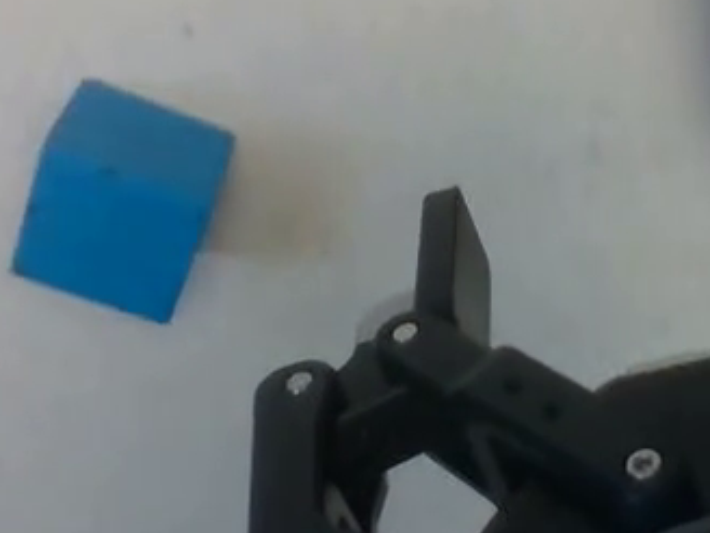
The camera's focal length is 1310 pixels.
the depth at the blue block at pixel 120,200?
~39.0 cm.

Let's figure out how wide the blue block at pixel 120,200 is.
~5.1 cm.

